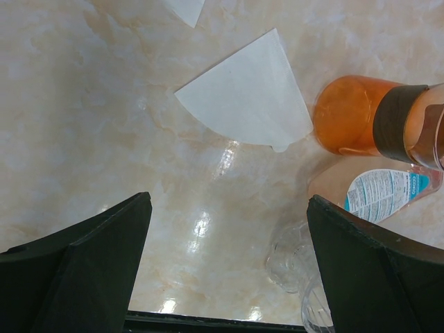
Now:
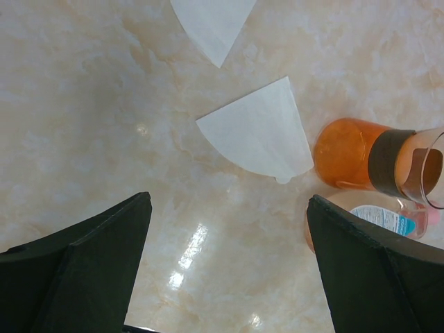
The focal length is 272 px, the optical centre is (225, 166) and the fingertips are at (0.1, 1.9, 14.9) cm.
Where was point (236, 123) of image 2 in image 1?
[221, 90]
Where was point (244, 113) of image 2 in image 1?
[229, 78]
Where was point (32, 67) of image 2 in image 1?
out of view
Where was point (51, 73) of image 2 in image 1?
out of view
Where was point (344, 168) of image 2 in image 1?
[347, 133]
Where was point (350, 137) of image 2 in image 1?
[353, 97]
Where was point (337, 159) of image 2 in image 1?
[339, 124]
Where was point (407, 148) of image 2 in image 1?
[418, 107]
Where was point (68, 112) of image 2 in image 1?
[26, 100]
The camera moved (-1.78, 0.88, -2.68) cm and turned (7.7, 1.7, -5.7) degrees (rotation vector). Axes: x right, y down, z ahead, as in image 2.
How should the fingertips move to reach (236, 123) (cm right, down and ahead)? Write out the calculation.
Same point in image 1: (221, 90)
Lens distortion: small
Without the rotation = (221, 90) rotated by (-7.7, -1.7, 5.7) degrees = (219, 128)
Disparity in x = 219 − 236 = -17 px
Pixels from centre = 219 − 225 = -6 px
Depth = (focal length × move right − pixels from centre × move ahead) / disparity = (272 × (-1.78) − (-6) × (-2.68)) / (-17) = (-484.16 − 16.08) / (-17) = -500.24 / (-17) = 29.4 cm
Right of the camera = (x − centre x) × depth / focal length = (236 − 225) × 29.4 / 272 = 1.2 cm
Down from the camera = (y − centre y) × depth / focal length = (123 − 166) × 29.4 / 272 = -4.6 cm
From the fingertips = (right, down, depth) − fingertips = (1.2, -4.6, 29.4) − (0.1, 1.9, 14.9) = (1.1, -6.5, 14.5) cm
Between the fingers? no
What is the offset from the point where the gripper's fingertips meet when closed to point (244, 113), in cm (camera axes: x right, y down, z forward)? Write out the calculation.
Same point in image 1: (229, 78)
Lens distortion: small
Without the rotation = (229, 78) rotated by (-7.7, -1.7, 5.7) degrees = (228, 117)
Disparity in x = 228 − 244 = -16 px
Pixels from centre = 228 − 225 = 3 px
Depth = (focal length × move right − pixels from centre × move ahead) / disparity = (272 × (-1.78) − 3 × (-2.68)) / (-16) = (-484.16 − (-8.04)) / (-16) = -476.12 / (-16) = 29.8 cm
Right of the camera = (x − centre x) × depth / focal length = (244 − 225) × 29.8 / 272 = 2.1 cm
Down from the camera = (y − centre y) × depth / focal length = (113 − 166) × 29.8 / 272 = -5.8 cm
From the fingertips = (right, down, depth) − fingertips = (2.1, -5.8, 29.8) − (0.1, 1.9, 14.9) = (2.0, -7.7, 14.9) cm
Between the fingers? no
